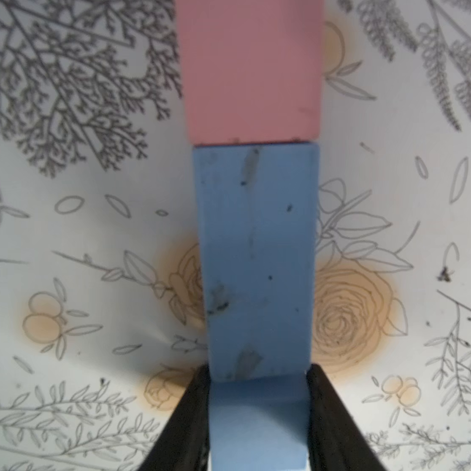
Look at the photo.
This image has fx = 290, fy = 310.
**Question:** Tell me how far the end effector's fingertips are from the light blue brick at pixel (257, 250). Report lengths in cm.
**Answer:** roughly 5.1 cm

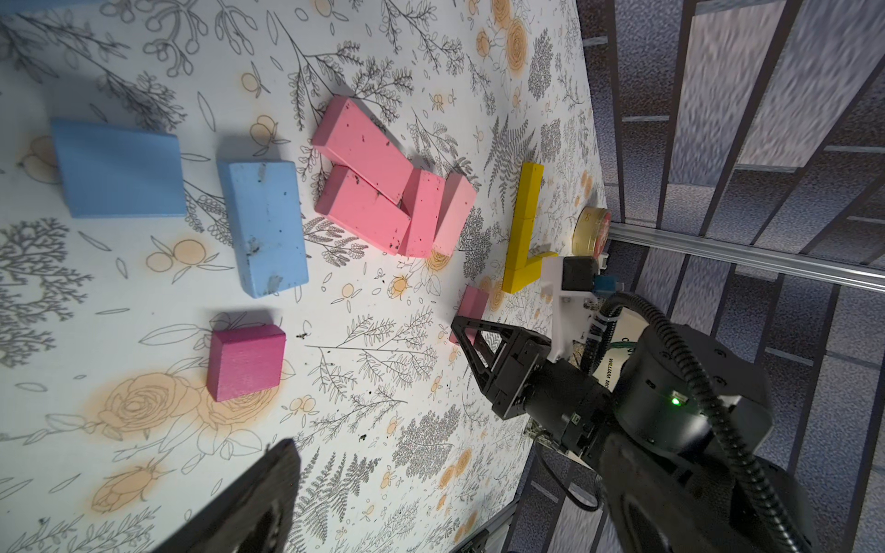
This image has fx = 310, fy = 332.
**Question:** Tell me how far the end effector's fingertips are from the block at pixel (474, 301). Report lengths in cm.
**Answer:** roughly 24.0 cm

